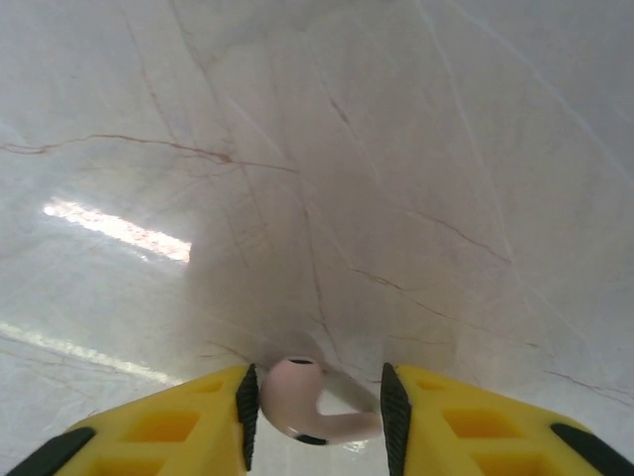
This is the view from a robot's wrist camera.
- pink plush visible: no
- can see the loose pale pink earbud: yes
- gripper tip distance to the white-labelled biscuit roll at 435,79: not in the image
